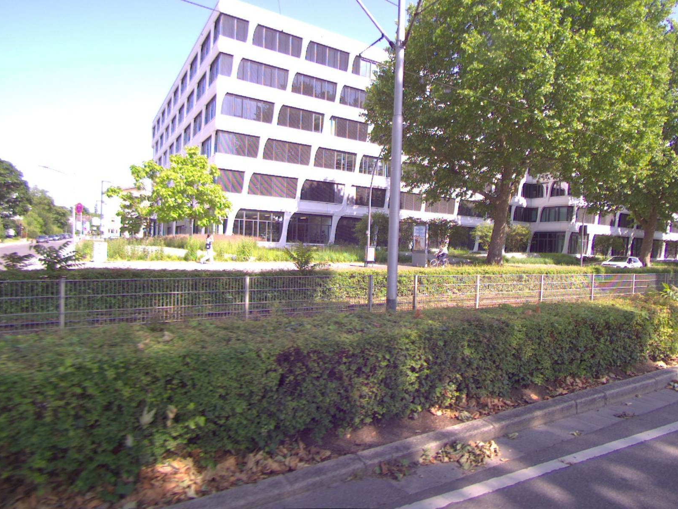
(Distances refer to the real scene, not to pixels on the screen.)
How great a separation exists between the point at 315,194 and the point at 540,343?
1642 inches

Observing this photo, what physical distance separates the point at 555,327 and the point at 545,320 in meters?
0.18

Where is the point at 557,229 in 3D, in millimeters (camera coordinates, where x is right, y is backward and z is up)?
(31353, -60531, 3418)

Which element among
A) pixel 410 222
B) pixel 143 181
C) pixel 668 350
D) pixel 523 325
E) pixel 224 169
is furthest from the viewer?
pixel 224 169

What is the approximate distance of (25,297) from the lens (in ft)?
25.6

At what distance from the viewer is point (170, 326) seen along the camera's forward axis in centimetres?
702

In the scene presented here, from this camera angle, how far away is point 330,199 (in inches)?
1825

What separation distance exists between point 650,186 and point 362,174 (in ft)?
91.0

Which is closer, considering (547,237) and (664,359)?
(664,359)

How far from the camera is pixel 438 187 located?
3221 cm

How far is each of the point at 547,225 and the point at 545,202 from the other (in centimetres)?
321

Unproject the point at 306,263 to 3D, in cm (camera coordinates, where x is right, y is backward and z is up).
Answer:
(-87, -1098, -22)

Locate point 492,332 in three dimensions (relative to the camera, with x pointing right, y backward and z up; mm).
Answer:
(1491, -4071, -726)

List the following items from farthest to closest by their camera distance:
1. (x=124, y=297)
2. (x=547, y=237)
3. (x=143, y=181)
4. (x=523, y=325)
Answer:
(x=547, y=237) > (x=143, y=181) > (x=124, y=297) > (x=523, y=325)

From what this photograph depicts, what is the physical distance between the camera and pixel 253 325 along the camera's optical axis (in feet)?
24.3

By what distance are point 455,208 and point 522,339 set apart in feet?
177

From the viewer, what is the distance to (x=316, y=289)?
1113cm

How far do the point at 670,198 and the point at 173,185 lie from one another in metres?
49.9

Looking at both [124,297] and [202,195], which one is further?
[202,195]

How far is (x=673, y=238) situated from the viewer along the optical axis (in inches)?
2546

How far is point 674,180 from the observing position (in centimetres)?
4001

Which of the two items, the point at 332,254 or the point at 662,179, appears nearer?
the point at 332,254

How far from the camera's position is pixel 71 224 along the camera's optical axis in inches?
1185
